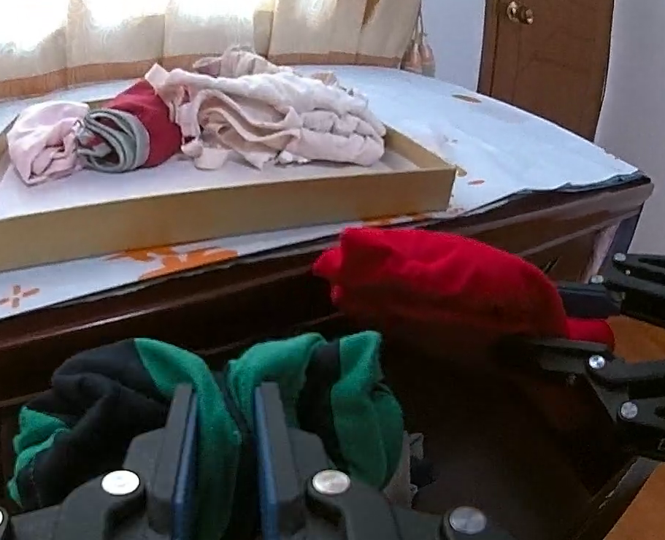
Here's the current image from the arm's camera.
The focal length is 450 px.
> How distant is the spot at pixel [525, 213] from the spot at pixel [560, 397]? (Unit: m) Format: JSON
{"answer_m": 0.20}
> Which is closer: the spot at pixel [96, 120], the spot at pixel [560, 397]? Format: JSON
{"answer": "spot at pixel [560, 397]"}
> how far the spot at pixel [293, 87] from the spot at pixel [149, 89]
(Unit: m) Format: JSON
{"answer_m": 0.12}
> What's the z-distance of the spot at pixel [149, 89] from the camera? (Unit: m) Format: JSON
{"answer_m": 0.33}
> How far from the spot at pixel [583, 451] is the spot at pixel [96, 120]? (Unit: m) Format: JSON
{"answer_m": 0.35}
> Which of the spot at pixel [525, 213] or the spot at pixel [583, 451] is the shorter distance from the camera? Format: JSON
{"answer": "spot at pixel [583, 451]"}
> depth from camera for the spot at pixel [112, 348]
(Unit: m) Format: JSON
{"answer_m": 0.12}
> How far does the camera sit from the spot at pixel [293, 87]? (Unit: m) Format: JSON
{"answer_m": 0.32}
